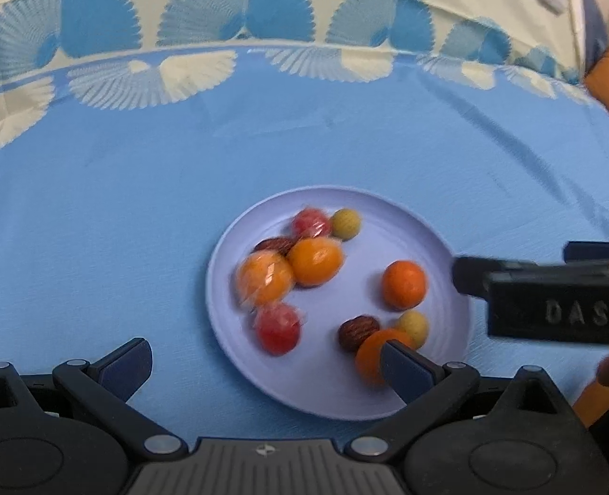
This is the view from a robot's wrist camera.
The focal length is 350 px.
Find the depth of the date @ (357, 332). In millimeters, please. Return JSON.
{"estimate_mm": 230}
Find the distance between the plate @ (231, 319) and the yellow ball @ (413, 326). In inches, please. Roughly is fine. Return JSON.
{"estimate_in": 5}
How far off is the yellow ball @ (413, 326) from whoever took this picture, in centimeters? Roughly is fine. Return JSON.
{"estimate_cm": 23}
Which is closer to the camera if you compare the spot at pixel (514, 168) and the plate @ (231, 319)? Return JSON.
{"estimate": "plate @ (231, 319)"}
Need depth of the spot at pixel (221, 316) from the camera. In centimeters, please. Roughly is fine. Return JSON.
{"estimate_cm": 23}
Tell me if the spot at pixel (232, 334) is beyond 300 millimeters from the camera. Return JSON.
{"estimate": false}
